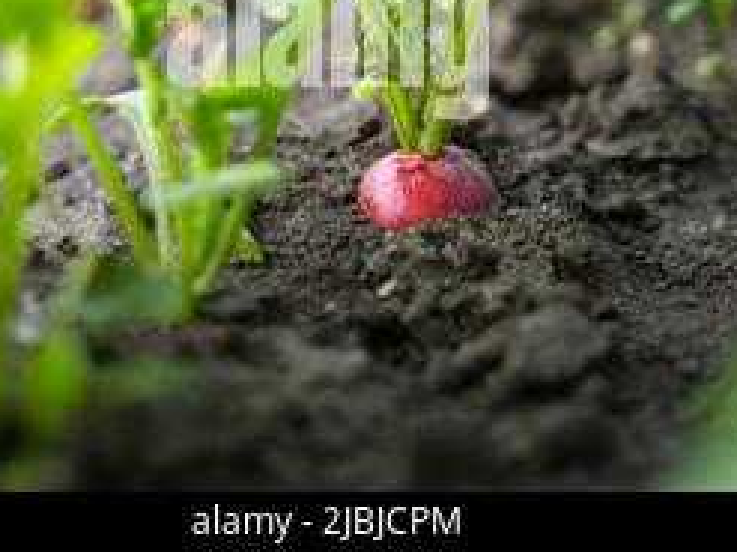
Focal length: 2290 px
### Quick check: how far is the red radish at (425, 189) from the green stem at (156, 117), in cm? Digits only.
7.8

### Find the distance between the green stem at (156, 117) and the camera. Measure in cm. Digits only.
44.8

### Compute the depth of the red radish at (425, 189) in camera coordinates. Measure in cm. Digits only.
50.0

